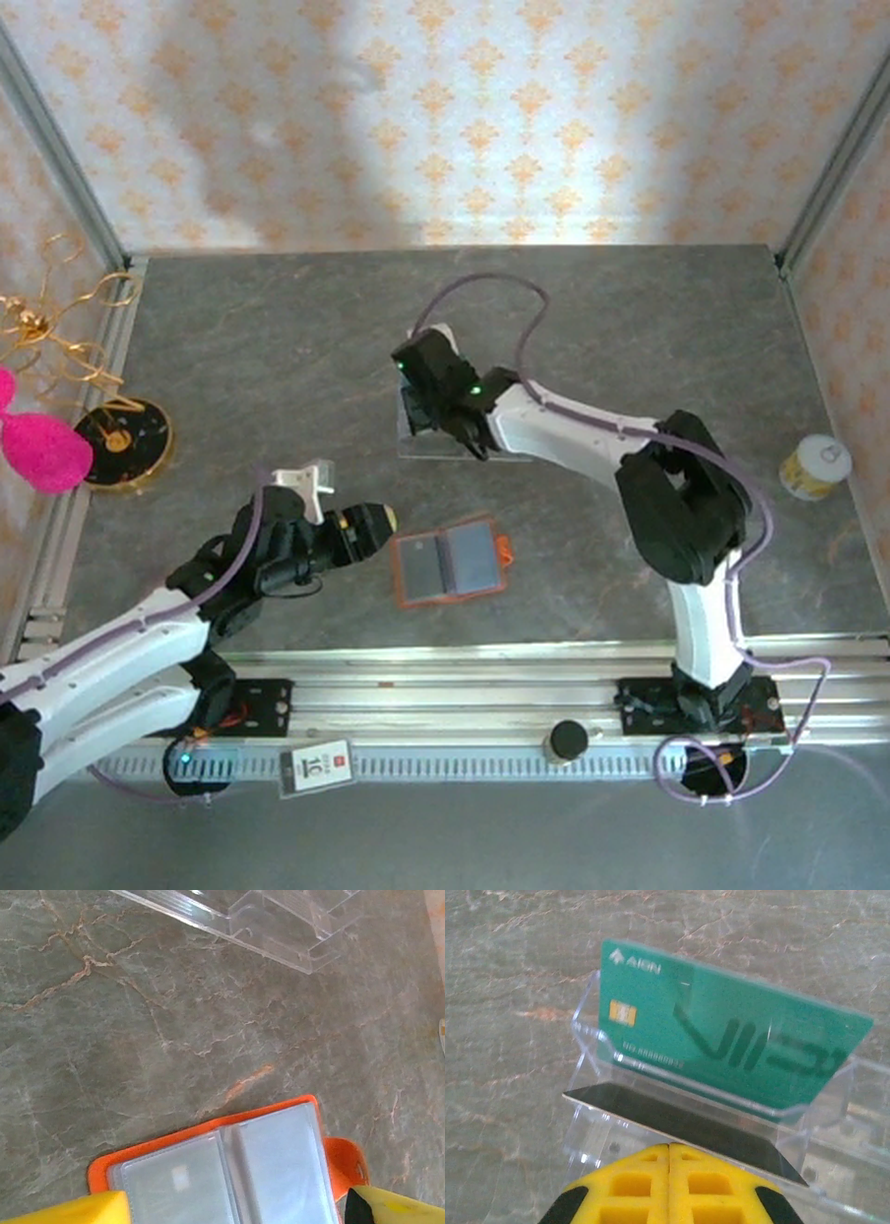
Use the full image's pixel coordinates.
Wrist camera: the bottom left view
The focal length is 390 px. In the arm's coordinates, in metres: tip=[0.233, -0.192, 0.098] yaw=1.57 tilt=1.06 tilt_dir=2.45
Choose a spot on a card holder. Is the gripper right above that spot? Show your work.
Card holder: at (266, 1192)
Spot straight below the gripper: (68, 1197)
Gap right in the image ≈ 0.103 m
Gap up in the image ≈ 0.000 m
Image right, in the arm's axes = (cos(yaw), sin(yaw)) = (cos(1.57), sin(1.57)) = (0.001, 1.000)
Image up, in the arm's axes = (-sin(yaw), cos(yaw)) = (-1.000, 0.001)
Move = gap right × image right + gap up × image up = 0.103 × (0.001, 1.000) + 0.000 × (-1.000, 0.001) = (0.000, 0.103) m
Goal = tip + move = (0.233, -0.192) + (0.000, 0.103) = (0.233, -0.089) m
Length of the move = √(0.000² + 0.103²) = 0.103 m
Lined up (within 0.02 m)? 0.103 ≥ 0.02, so no
